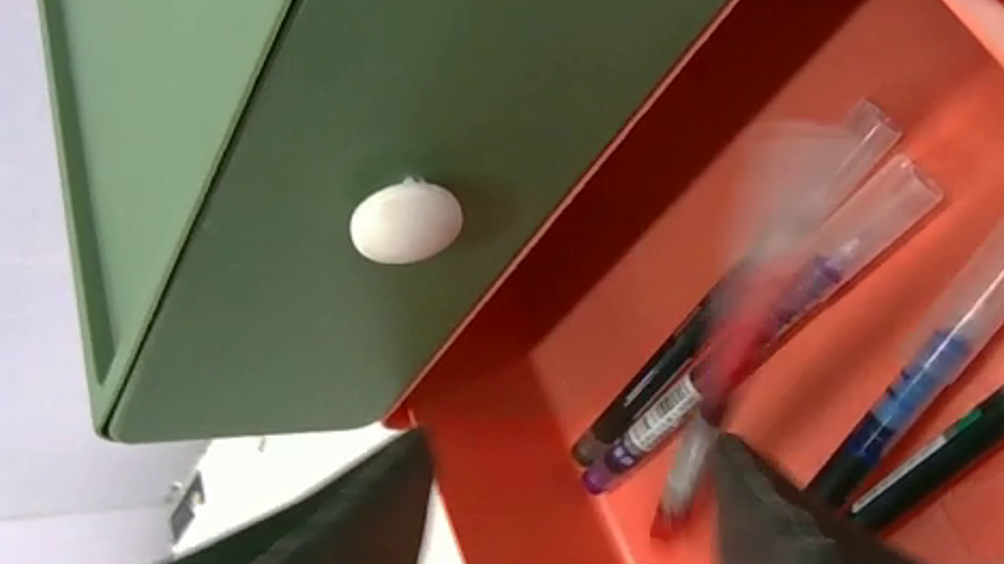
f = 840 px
Prompt: Find the distance between the green drawer located at 294,22 and the camera.
[A] 25.4 centimeters
[B] 12.3 centimeters
Response: B

Prompt: How wide should I open the fingers to get around the small white round knob?
[A] 0.5 centimeters
[B] 2.1 centimeters
[C] 1.0 centimeters
[D] 4.5 centimeters
Response: B

Prompt: Which one is less deep in the scene, the orange drawer located at 872,7 or the small white round knob?
[A] the small white round knob
[B] the orange drawer
Response: A

